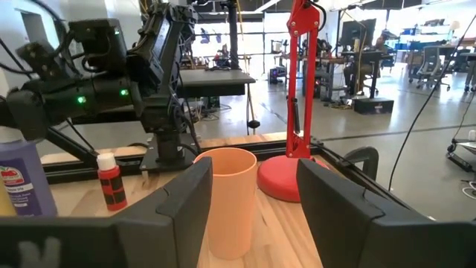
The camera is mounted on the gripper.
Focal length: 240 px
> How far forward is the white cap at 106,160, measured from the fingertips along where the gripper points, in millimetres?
The approach depth from the fingertips to the white cap at 106,160 is about 258 mm.
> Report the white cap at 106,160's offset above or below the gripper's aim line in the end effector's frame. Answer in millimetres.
The gripper's vertical error to the white cap at 106,160, expressed in its own frame, is 121 mm down.
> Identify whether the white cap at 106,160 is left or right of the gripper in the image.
The white cap at 106,160 is positioned to the gripper's left.
